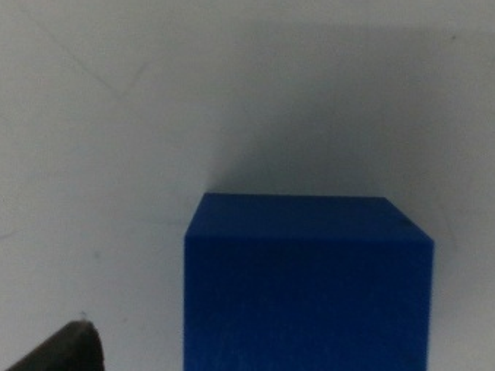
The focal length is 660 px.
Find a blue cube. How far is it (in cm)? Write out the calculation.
Pixel: (308, 265)
Edges: (184, 329), (427, 329)
Size in pixels = 427 − 184 = 243 px
Actual size ≈ 5.3 cm
Depth = focal length × actual size ÷ size in pixels = 660 × 5.3 ÷ 243 = 14.4 cm
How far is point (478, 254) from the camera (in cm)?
18.6
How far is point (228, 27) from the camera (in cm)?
17.3
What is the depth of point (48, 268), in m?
0.182
